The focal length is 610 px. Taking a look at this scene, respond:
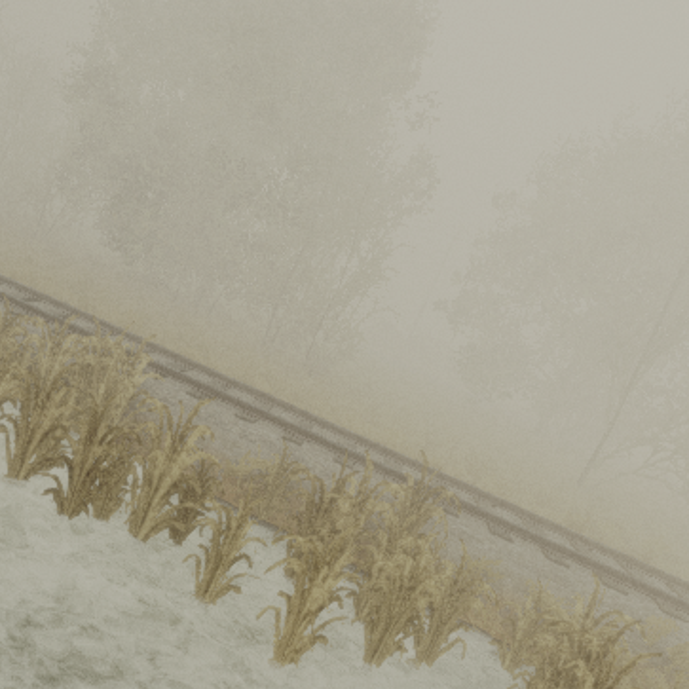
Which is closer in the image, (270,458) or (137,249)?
(270,458)

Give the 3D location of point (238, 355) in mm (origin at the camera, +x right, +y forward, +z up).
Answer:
(-3711, 20390, -414)

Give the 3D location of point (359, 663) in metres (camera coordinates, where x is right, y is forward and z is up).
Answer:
(0.14, 6.79, -3.63)

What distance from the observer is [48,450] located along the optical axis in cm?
691

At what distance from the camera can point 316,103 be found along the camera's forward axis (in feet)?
72.6

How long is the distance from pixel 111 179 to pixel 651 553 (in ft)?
72.1

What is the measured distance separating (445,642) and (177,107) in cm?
2599

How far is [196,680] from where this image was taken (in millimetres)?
5294

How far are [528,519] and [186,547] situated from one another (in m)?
7.78

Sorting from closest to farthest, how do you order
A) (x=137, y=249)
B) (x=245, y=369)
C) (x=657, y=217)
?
1. (x=245, y=369)
2. (x=137, y=249)
3. (x=657, y=217)

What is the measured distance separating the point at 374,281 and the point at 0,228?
1585 centimetres

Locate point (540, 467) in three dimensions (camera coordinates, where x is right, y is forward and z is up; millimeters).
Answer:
(6458, 21675, -4263)

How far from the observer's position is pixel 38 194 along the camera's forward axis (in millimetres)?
26902

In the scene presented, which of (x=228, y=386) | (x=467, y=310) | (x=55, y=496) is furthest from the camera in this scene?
(x=467, y=310)

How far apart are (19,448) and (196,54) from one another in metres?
22.8

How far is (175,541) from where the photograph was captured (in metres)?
7.18

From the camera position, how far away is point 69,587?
5.69 metres

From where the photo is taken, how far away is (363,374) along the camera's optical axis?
2831 centimetres

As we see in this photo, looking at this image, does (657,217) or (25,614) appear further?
(657,217)

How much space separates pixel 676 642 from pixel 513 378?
78.7 feet

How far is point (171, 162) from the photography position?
2323 cm

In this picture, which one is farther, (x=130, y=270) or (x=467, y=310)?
(x=467, y=310)
